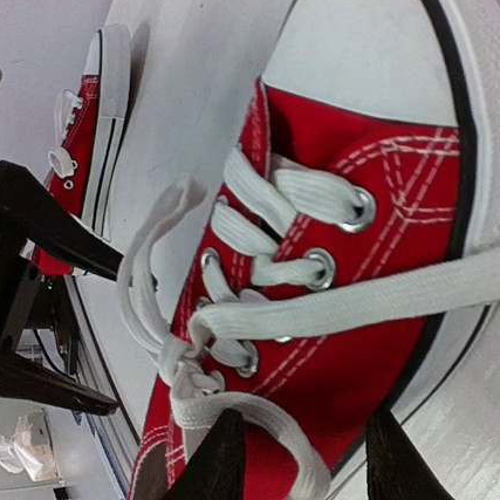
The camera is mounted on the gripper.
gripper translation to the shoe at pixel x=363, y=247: 10 millimetres to the right, then 44 millimetres up, then 13 millimetres forward.
